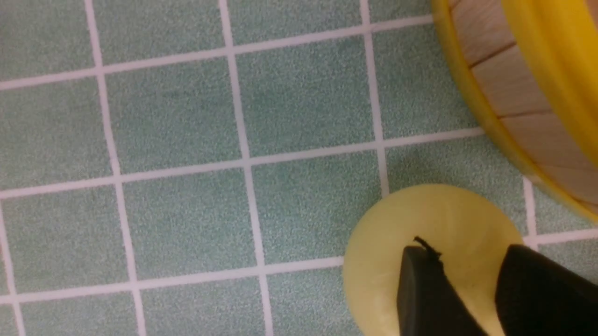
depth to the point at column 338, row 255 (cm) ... 15.4
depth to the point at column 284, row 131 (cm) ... 15.1
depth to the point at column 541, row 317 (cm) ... 9.9
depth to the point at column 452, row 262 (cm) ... 12.0
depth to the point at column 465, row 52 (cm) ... 12.6
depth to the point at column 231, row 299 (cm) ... 15.7
